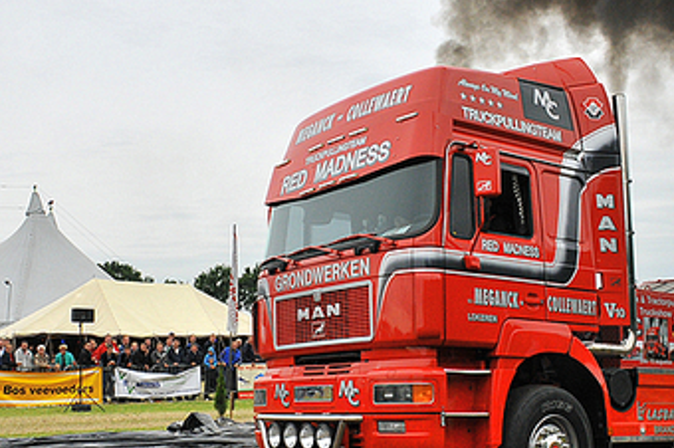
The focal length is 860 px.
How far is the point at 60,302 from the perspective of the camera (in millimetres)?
34007

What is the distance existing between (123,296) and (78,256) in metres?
13.6

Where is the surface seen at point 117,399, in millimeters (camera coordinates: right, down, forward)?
(-6041, 4837, 23218)

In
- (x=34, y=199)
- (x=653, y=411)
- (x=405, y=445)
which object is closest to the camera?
(x=405, y=445)

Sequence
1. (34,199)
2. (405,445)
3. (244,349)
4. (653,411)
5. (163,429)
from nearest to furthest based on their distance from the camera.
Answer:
1. (405,445)
2. (653,411)
3. (163,429)
4. (244,349)
5. (34,199)

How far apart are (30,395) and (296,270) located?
17156 millimetres

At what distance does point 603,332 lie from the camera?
7251mm

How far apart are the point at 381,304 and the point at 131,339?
27.6 metres

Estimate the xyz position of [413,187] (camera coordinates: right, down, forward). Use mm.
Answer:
(566, -270, 6529)

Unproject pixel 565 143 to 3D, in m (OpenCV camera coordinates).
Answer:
(1.90, -0.66, 7.39)

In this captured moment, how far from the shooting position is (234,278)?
23787mm

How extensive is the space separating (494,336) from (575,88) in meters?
2.57

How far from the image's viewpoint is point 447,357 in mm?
6309

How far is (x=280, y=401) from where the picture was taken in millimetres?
6845

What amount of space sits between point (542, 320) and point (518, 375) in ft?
1.57

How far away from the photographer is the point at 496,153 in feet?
21.4

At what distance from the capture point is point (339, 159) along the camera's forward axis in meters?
7.23

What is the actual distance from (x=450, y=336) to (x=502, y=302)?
60 cm

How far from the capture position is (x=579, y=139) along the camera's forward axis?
296 inches

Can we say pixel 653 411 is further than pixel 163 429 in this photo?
No

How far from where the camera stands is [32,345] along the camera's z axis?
34.7 meters

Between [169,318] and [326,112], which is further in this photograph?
[169,318]
